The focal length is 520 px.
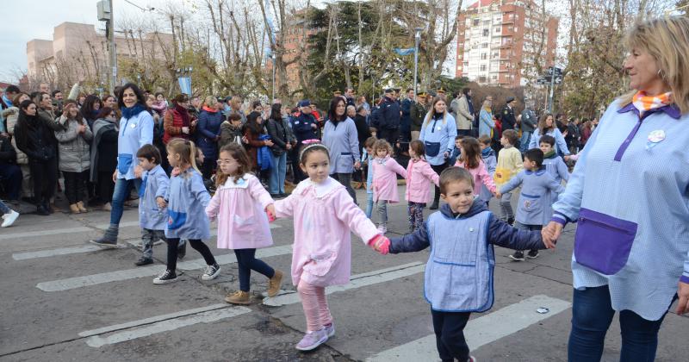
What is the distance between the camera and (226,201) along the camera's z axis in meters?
4.71

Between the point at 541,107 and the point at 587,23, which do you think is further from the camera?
the point at 541,107

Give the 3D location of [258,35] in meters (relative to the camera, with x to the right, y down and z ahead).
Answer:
(-5.93, -10.04, 35.75)

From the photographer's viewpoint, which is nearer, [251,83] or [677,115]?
[677,115]

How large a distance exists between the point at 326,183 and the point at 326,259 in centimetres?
58

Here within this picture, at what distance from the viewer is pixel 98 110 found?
1018 cm

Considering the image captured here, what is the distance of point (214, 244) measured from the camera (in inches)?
275

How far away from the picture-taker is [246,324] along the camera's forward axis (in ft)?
13.9

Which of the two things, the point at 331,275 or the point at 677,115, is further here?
the point at 331,275

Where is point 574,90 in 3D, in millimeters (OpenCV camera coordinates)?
(15312, -5982, 34344)

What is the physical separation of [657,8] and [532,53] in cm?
1207

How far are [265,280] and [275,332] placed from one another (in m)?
1.38

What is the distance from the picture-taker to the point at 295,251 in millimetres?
3830

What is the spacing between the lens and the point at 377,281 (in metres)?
5.42

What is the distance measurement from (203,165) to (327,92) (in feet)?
99.5

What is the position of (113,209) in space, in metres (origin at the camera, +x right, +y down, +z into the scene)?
(-2.91, 0.36, 6.50)

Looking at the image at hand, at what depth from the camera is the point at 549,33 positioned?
3662 centimetres

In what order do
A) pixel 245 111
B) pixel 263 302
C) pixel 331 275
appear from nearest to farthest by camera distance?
pixel 331 275
pixel 263 302
pixel 245 111

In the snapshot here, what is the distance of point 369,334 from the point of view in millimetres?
4047

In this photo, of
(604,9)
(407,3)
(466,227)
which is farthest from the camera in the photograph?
(407,3)

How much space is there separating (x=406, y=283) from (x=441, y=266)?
7.64 ft

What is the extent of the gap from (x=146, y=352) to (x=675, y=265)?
3.32 metres

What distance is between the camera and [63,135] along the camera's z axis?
908cm
